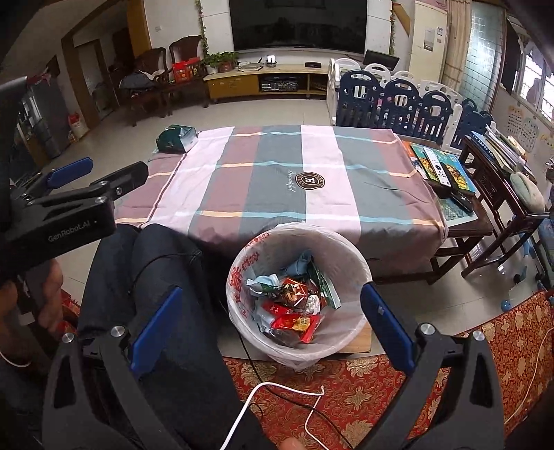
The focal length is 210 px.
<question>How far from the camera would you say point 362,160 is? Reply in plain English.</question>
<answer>64 cm from the camera.</answer>
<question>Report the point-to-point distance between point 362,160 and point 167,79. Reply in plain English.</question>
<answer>Best guess: 280 cm.</answer>
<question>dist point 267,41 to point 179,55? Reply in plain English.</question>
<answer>I'd say 125 cm.</answer>
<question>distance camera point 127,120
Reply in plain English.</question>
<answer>Close to 262 cm.</answer>
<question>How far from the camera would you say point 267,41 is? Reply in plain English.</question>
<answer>194 cm, roughly.</answer>
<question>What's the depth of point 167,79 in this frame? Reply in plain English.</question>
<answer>Around 207 cm.</answer>
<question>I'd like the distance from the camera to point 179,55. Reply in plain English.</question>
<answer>Looks like 206 cm.</answer>
